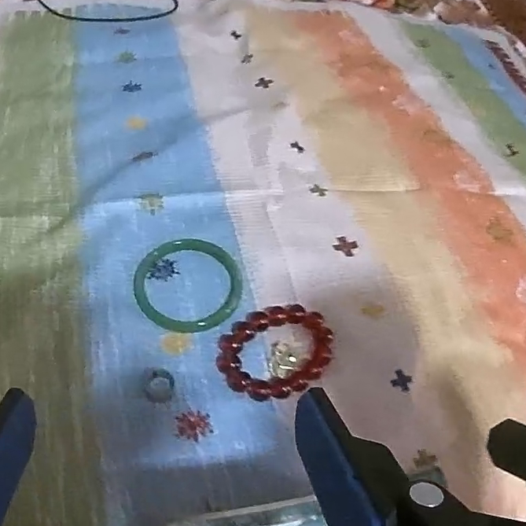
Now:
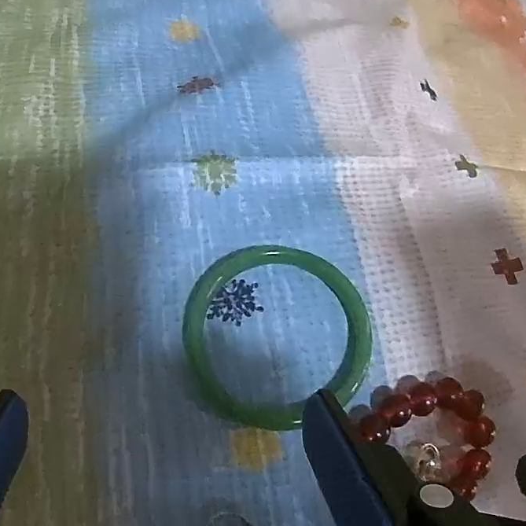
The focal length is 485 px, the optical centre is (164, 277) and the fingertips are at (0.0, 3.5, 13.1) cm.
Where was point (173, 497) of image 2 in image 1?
[127, 366]
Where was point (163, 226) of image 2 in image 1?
[121, 232]
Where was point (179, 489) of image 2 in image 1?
[131, 362]
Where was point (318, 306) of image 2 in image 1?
[211, 270]
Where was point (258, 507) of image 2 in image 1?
[178, 374]
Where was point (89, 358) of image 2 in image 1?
[80, 299]
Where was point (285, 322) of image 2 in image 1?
[192, 279]
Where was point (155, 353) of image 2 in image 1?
[117, 296]
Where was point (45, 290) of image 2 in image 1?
[56, 267]
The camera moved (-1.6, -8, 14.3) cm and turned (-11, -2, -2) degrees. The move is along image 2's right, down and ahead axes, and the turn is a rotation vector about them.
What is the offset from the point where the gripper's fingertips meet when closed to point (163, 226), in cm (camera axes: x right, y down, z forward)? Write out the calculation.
In image 1: (121, 232)
Lens distortion: small
Without the rotation = (121, 232) rotated by (11, 2, 2) degrees = (140, 134)
Shift in y = 134 - 226 = -92 px
Pixels from centre = 134 - 277 = -143 px
Depth = (focal length * move down - pixels from centre * move ahead) / shift = (485 * (-8) - (-143) * 14.3) / (-92) = (-3880 - (-2044.9)) / (-92) = -1835.1 / (-92) = 19.9 cm
Right of the camera = (x - centre x) * depth / focal length = (163 - 164) * 19.9 / 485 = 0.0 cm
Down from the camera = (y - centre y) * depth / focal length = (226 - 277) * 19.9 / 485 = -2.1 cm
From the fingertips = (right, down, depth) - fingertips = (0.0, -2.1, 19.9) - (0.0, 3.5, 13.1) = (0.0, -5.6, 6.8) cm
Between the fingers? no
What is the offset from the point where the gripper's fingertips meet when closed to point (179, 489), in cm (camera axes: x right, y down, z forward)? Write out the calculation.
In image 1: (131, 362)
Lens distortion: large, but it has little effect on this depth
Without the rotation = (131, 362) rotated by (11, 2, 2) degrees = (147, 267)
Shift in y = 267 - 489 = -222 px
Pixels from centre = 267 - 277 = -10 px
Depth = (focal length * move down - pixels from centre * move ahead) / shift = (485 * (-8) - (-10) * 14.3) / (-222) = (-3880 - (-143)) / (-222) = -3737 / (-222) = 16.8 cm
Right of the camera: about 0.6 cm
Down from the camera: about 7.9 cm
From the fingertips = (right, down, depth) - fingertips = (0.6, 7.9, 16.8) - (0.0, 3.5, 13.1) = (0.6, 4.4, 3.7) cm
Between the fingers? no
